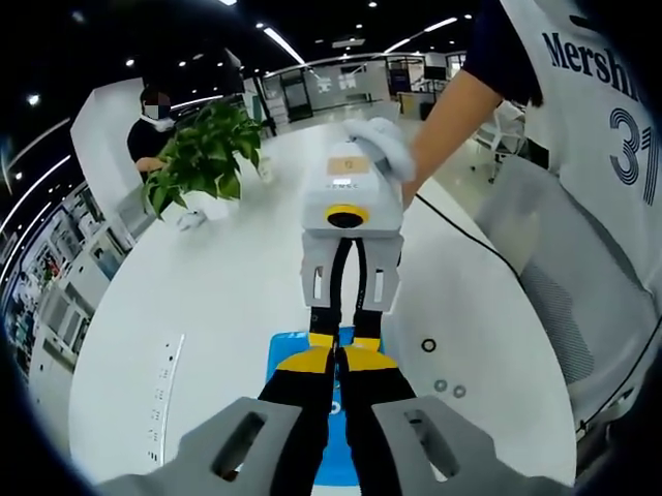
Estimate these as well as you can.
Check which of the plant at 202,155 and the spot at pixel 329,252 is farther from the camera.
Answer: the plant at 202,155
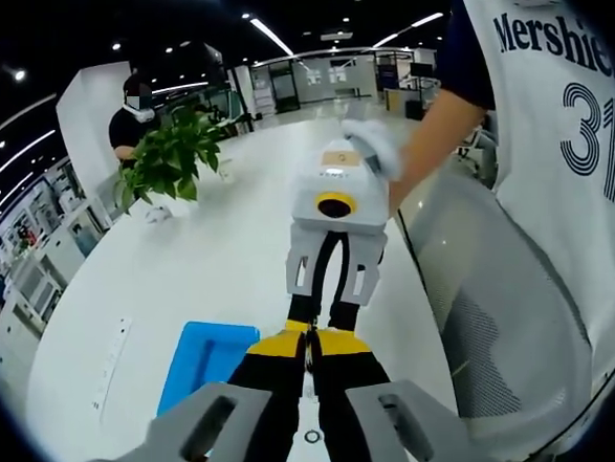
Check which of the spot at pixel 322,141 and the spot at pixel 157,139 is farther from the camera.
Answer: the spot at pixel 322,141
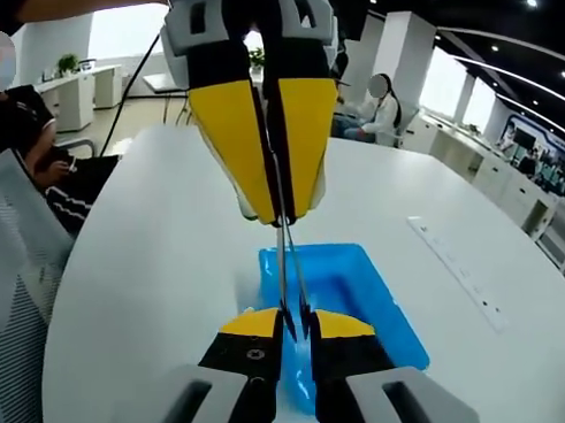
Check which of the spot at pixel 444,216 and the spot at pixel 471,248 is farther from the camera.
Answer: the spot at pixel 444,216
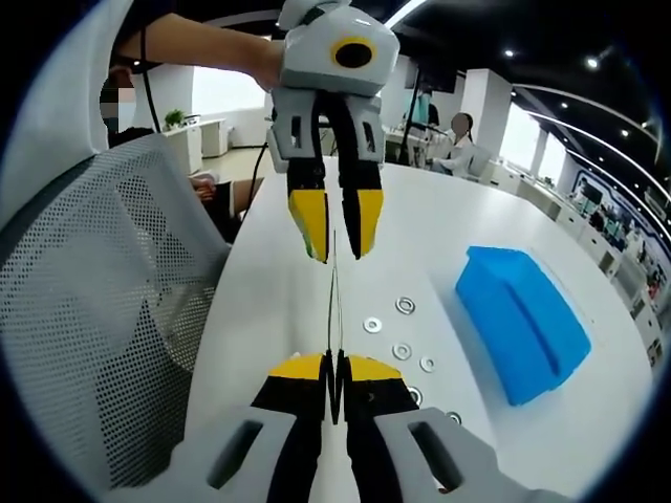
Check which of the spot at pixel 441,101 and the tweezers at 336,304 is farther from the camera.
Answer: the spot at pixel 441,101
